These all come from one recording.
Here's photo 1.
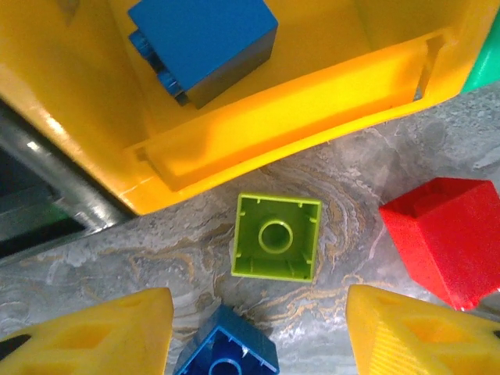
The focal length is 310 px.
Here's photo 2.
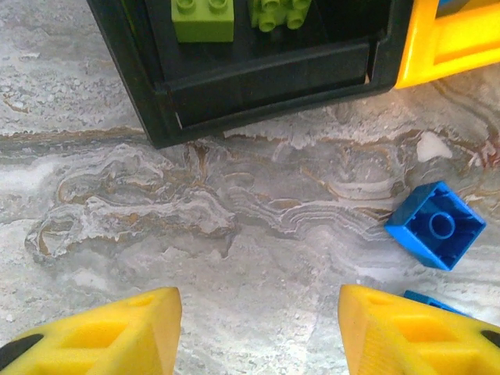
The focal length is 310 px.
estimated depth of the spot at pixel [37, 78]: 7 inches
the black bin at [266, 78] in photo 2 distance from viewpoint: 5 inches
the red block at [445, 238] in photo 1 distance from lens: 4 inches
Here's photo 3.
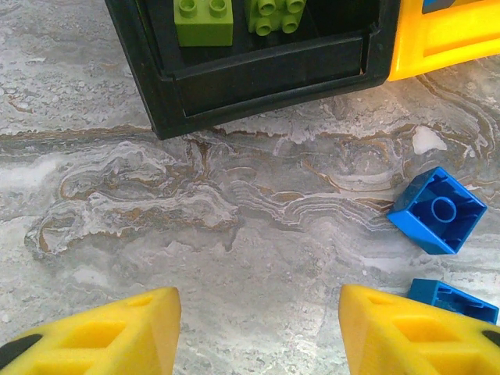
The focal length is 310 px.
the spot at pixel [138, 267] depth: 6 inches
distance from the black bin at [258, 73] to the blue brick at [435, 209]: 4 inches
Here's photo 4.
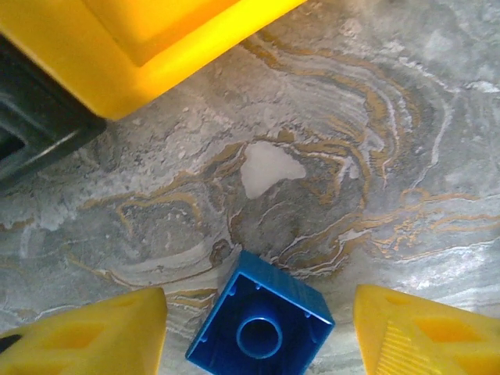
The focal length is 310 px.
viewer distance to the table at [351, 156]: 4 inches
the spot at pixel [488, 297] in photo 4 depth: 4 inches
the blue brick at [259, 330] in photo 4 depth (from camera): 4 inches
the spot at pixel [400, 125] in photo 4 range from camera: 4 inches
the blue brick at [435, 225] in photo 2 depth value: 6 inches
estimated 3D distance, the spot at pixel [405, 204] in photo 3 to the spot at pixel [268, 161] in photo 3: 3 inches
